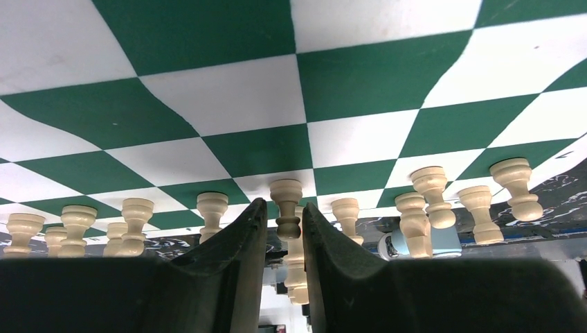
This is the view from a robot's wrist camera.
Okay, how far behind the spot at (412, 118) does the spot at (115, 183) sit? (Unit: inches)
1.3
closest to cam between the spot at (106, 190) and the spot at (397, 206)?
spot at (106, 190)
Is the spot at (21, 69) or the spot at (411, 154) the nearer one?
spot at (21, 69)
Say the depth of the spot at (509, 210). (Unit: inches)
9.2
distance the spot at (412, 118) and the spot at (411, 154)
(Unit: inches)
1.2
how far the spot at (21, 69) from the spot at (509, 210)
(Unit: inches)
11.6
